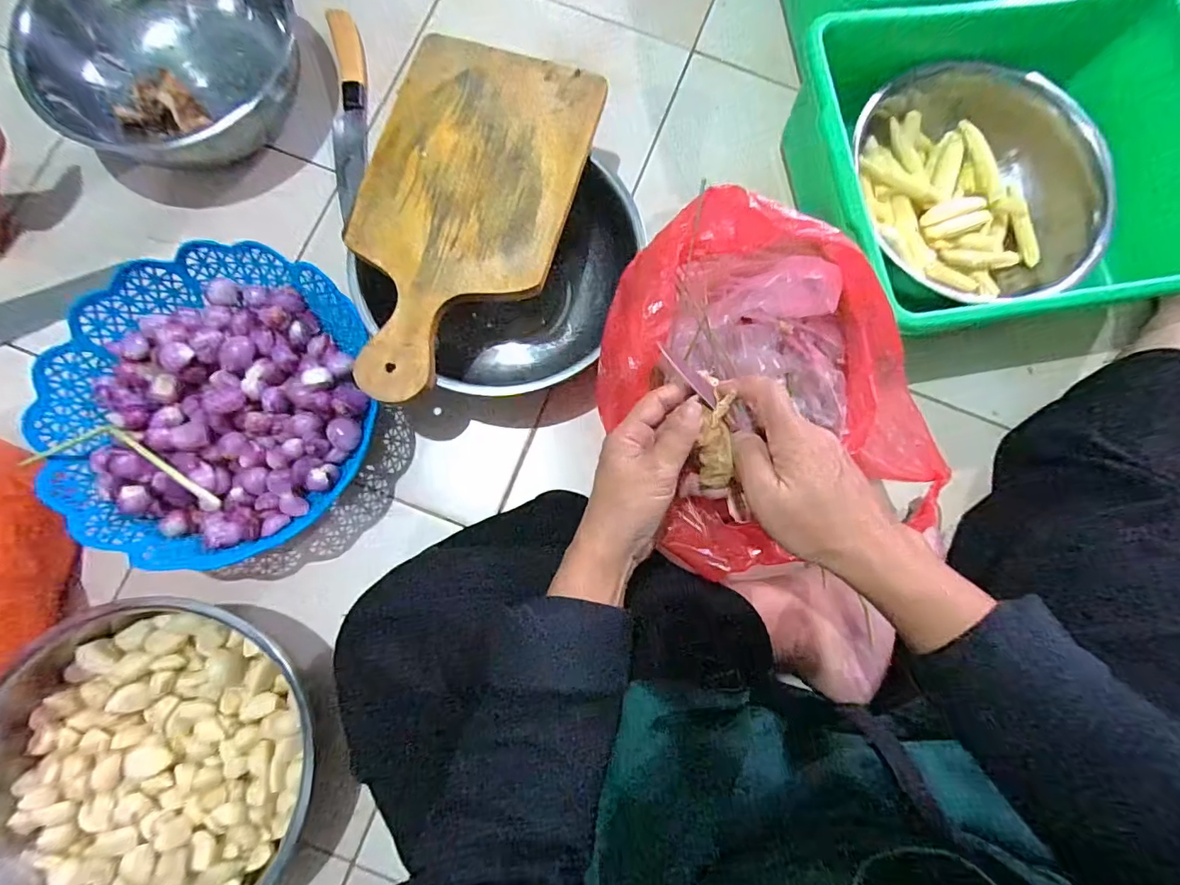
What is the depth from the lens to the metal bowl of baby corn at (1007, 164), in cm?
52.6
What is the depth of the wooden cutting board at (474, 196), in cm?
44.3
